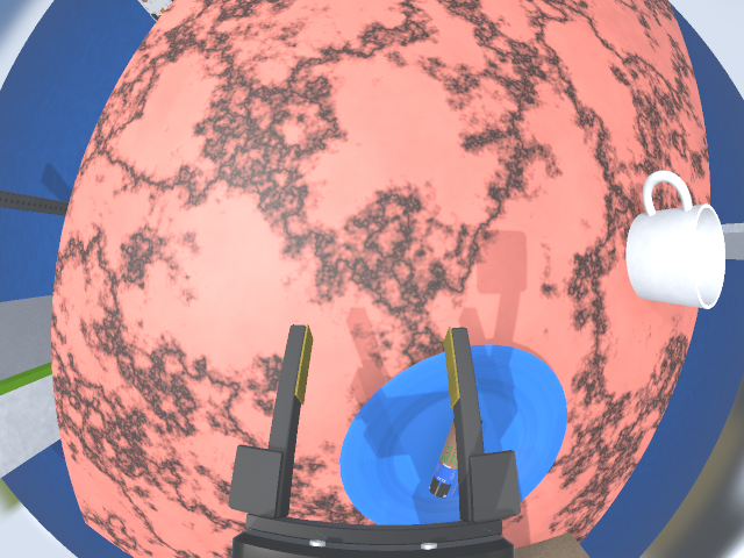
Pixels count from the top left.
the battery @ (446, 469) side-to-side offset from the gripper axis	Right: 5.3 cm
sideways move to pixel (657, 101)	Right: 34.3 cm
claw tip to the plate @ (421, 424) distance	10.6 cm
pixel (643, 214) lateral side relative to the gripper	Right
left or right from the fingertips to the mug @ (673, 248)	Right
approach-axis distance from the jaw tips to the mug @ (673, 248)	5.0 cm
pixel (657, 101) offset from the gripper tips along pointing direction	23.2 cm
